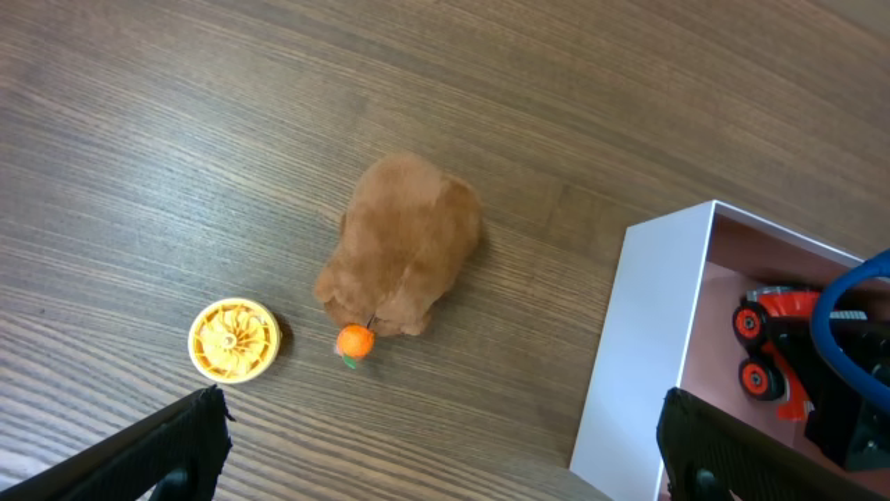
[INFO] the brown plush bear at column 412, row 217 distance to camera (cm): 23.7
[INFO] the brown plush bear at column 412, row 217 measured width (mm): 73
